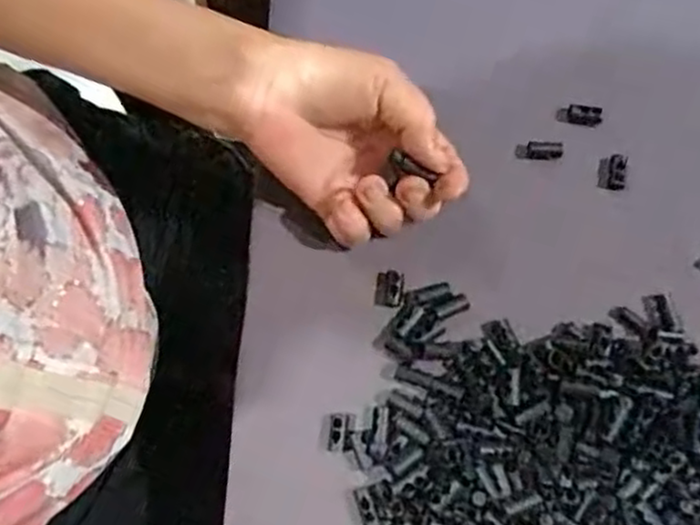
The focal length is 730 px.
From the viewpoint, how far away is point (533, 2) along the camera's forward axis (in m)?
0.588

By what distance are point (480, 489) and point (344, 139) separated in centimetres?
18.2

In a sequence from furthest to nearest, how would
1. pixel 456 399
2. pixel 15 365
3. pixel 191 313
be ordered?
pixel 191 313 > pixel 456 399 > pixel 15 365

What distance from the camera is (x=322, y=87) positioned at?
33.6 cm

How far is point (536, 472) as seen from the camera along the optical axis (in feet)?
1.129

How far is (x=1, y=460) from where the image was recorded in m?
0.350

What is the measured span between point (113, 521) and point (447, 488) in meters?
0.229

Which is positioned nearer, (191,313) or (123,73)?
(123,73)

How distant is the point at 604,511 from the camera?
341mm

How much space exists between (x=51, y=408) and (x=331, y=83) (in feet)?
0.698

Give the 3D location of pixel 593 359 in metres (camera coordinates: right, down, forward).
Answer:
(0.121, 0.048, 0.362)

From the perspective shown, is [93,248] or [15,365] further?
[93,248]

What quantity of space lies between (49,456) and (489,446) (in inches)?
8.47

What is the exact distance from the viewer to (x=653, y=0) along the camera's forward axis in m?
0.540

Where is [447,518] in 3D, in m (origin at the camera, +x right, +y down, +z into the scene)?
(0.045, 0.119, 0.337)

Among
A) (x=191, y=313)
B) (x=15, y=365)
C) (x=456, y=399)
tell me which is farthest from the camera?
(x=191, y=313)

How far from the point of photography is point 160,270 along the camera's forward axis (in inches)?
19.21

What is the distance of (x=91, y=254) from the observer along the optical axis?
1.259 feet

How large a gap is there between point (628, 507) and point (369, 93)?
0.746 feet

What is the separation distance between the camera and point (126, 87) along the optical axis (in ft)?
1.170

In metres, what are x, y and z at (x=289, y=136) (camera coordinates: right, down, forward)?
(-0.029, -0.061, 0.348)

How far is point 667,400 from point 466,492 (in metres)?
0.110
